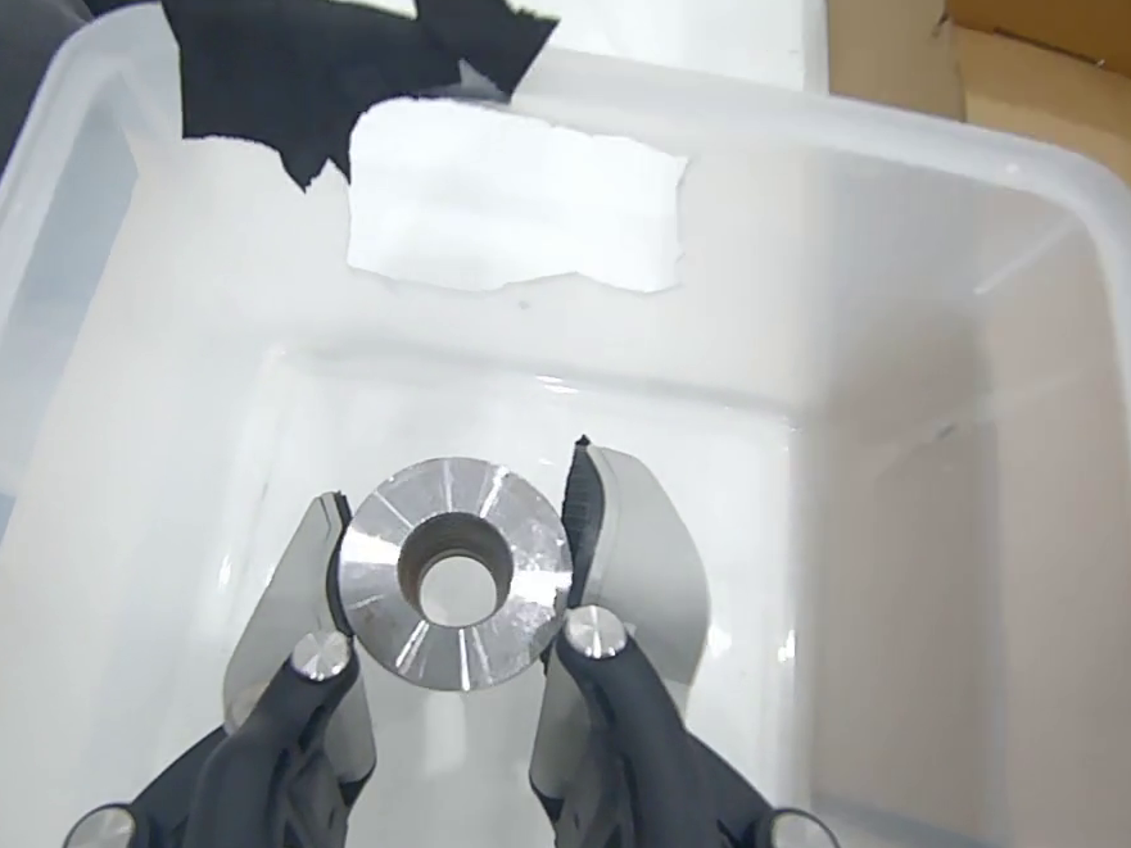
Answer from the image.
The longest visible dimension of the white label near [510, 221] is 70 mm.
